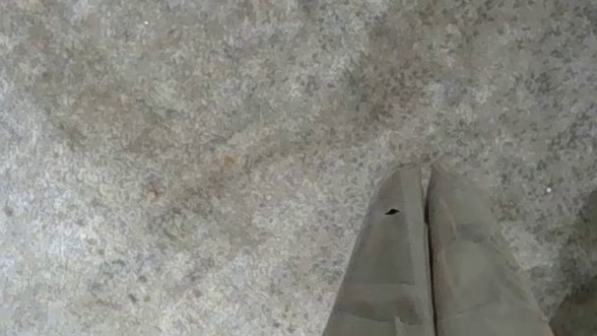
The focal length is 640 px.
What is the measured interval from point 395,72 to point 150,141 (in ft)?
0.574

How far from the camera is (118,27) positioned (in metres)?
0.432

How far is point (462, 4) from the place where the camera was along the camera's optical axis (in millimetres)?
395

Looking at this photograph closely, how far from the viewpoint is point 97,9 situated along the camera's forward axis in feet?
1.412

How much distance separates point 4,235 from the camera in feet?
1.640

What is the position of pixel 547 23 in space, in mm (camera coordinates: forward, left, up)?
(391, -155, 90)

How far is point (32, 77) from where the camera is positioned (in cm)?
45.3

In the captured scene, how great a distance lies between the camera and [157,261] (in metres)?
0.487

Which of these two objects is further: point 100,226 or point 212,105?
point 100,226

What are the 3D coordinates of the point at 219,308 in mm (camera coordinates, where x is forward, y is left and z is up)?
(494, 60, -110)

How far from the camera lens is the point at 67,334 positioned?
1.718 ft

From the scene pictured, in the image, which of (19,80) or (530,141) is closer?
(530,141)

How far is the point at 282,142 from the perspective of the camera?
44.2 cm

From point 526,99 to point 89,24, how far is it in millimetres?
288

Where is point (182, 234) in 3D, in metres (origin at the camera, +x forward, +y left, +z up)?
(0.476, 0.084, -0.049)

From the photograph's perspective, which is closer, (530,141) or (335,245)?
(530,141)

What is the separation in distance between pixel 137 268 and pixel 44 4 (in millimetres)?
194

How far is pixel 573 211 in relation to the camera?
427 millimetres

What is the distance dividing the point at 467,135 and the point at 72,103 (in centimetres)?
26.9

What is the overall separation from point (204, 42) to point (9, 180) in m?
0.183

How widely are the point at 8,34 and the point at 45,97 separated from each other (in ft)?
0.146
